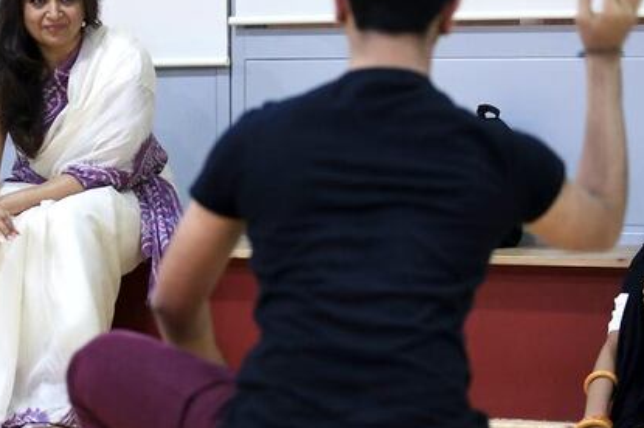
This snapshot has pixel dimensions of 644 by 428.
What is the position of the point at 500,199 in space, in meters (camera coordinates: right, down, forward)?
(0.21, -0.02, 2.11)

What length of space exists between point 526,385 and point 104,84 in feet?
4.25

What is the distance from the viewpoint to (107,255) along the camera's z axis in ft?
14.9

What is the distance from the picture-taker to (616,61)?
2.15 metres

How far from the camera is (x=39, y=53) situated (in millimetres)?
4692

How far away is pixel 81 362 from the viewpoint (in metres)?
2.32

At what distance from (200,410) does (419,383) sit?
28cm

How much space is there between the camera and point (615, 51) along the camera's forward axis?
7.06 feet

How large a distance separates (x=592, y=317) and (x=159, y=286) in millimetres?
2159

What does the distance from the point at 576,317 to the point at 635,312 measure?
0.51 meters

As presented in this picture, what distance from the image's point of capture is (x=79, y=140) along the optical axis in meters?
4.59

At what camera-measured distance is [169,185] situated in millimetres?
4758

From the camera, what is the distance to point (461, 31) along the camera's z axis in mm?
4878

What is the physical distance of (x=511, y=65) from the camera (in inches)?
190

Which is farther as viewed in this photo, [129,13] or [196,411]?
[129,13]

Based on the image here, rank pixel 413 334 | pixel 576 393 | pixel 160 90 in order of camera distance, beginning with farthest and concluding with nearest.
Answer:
pixel 160 90 > pixel 576 393 > pixel 413 334

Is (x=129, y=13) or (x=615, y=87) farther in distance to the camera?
(x=129, y=13)

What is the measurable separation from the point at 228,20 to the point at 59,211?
0.91 m

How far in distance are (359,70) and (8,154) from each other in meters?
3.46

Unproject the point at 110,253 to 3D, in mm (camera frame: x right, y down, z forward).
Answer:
(-527, 99, 4555)

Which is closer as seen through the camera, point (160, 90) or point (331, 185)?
point (331, 185)

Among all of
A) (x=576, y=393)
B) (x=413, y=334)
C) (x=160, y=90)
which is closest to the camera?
(x=413, y=334)

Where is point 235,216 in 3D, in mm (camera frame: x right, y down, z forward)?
(-104, 3, 2183)
